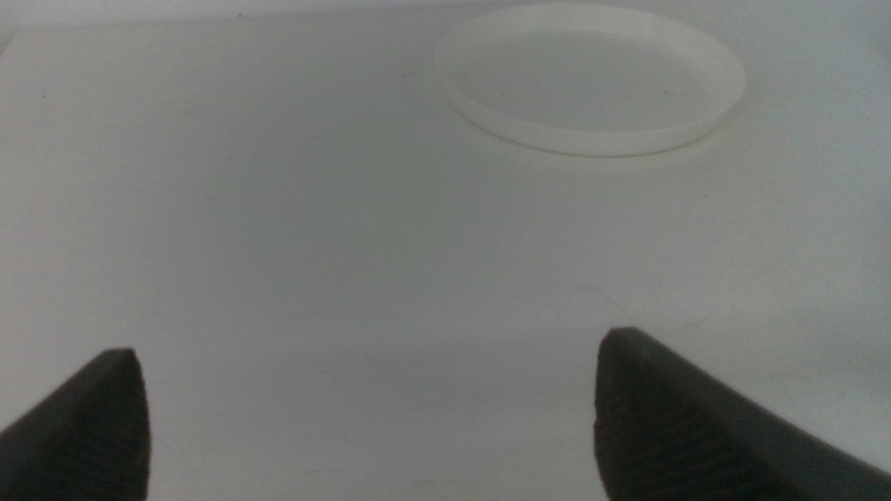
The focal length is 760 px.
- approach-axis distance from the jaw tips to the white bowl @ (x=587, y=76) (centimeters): 40.7
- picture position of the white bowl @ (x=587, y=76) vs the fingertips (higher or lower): higher
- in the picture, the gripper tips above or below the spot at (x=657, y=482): above
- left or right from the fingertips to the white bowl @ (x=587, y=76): right
